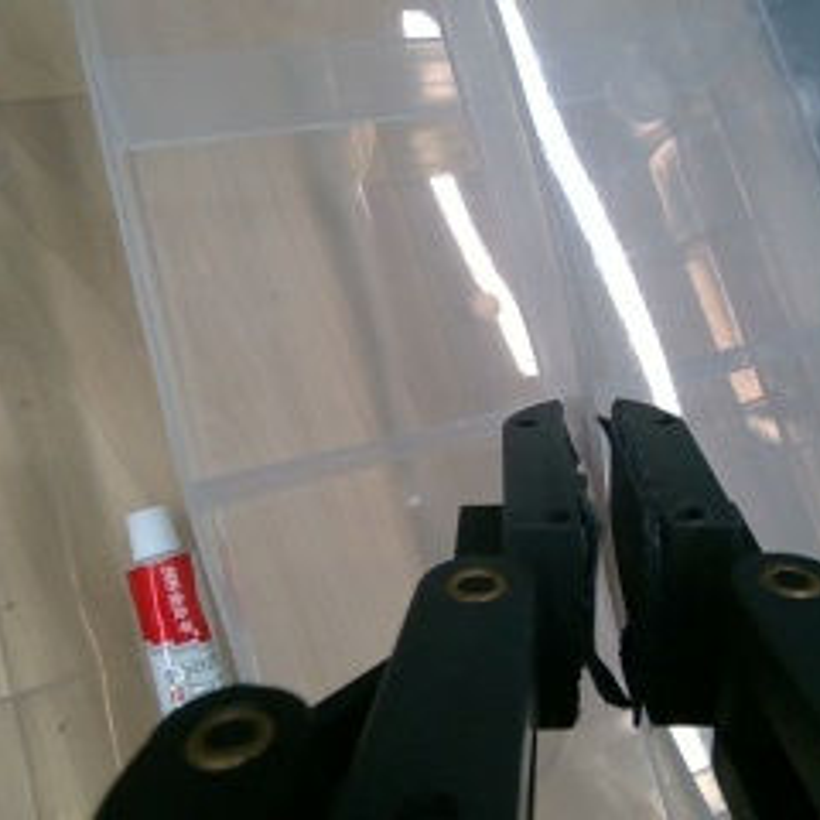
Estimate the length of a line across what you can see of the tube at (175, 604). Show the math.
Real span ≈ 1.9 cm
Opposite edges: (138, 614), (198, 599)
Apparent span = √((198 - 138)² + (614 - 599)²) = 62 px
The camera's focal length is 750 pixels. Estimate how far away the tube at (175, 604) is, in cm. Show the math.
Depth = focal length · real span / apparent span = 750 · 1.9 / 62 = 23.0 cm
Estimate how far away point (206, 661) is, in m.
0.240
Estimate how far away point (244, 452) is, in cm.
27.4
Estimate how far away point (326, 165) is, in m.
0.311
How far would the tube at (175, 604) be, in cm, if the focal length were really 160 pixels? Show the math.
Depth = focal length · real span / apparent span = 160 · 1.9 / 62 = 4.9 cm
